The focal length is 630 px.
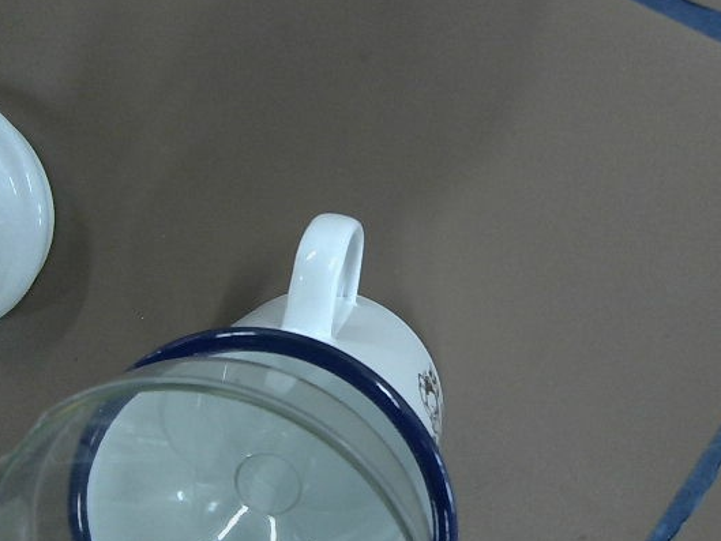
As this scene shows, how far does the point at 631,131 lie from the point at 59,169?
9.18 inches

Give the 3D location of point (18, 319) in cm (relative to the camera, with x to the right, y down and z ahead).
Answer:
(-15.1, 2.2, 28.5)

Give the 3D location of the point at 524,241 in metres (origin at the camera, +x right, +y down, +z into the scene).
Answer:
(0.064, -0.011, 0.246)

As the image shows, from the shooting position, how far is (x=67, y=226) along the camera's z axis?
0.28 meters

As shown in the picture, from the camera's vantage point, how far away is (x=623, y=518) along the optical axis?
0.26m

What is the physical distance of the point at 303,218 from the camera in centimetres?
25.8

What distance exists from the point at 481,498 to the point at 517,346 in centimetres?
6.7

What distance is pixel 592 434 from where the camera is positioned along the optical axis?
10.01 inches

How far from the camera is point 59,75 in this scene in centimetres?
26.5

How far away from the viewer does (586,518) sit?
260 mm

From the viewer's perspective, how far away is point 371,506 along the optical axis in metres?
0.18

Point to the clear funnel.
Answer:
(220, 487)

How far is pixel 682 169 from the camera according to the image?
233 mm

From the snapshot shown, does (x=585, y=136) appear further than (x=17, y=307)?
No

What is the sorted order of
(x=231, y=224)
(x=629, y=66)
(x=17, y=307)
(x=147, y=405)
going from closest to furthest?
1. (x=147, y=405)
2. (x=629, y=66)
3. (x=231, y=224)
4. (x=17, y=307)

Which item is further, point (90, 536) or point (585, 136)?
point (585, 136)

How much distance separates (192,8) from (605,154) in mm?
172
